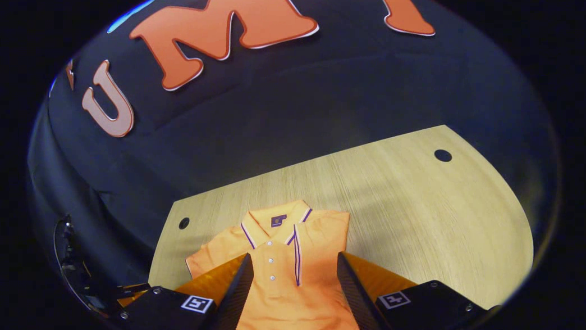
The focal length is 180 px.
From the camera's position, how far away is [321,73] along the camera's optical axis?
33.6cm

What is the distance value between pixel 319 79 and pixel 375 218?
0.35 meters

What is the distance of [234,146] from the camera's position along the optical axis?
0.48 metres

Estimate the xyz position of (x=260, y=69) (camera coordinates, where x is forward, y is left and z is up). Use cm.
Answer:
(32.1, 6.5, 22.6)

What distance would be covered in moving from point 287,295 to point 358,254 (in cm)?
15.2

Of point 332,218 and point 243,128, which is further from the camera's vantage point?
point 243,128

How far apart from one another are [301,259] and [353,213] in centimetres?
15.2

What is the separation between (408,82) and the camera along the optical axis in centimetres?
33.9

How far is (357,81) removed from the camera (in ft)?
1.15

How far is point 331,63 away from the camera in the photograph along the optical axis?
0.32 meters

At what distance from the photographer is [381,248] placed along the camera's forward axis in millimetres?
259

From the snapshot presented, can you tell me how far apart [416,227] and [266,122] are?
0.42 m

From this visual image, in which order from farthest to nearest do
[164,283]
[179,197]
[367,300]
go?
[179,197], [164,283], [367,300]

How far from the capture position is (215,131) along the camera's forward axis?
43.4cm

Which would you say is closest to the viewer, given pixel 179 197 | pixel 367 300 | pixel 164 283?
pixel 367 300

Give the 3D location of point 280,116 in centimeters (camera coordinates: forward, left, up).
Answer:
(41.8, 2.8, 13.4)

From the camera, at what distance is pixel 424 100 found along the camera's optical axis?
37.5cm

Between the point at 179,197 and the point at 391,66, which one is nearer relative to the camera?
the point at 391,66

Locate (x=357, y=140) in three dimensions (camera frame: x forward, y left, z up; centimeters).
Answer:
(49.5, -18.7, 8.4)

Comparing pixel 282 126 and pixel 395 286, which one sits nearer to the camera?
pixel 395 286

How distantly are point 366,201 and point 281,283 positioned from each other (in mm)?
258

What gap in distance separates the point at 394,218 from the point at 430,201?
96mm

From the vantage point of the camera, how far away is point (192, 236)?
44.1 centimetres
